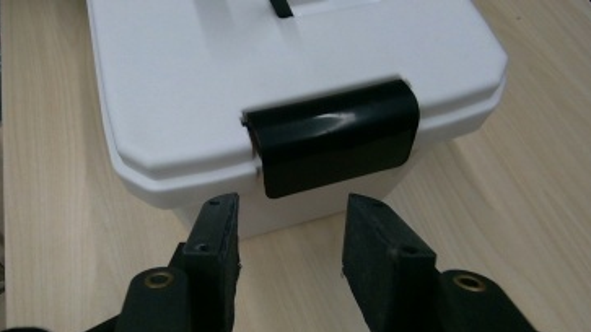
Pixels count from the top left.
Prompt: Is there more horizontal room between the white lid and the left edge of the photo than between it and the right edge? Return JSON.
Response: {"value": "no"}

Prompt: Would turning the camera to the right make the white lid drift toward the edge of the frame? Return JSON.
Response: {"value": "yes"}

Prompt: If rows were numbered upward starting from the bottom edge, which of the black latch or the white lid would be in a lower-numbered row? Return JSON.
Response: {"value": "the black latch"}

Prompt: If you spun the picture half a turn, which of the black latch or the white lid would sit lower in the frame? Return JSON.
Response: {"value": "the white lid"}

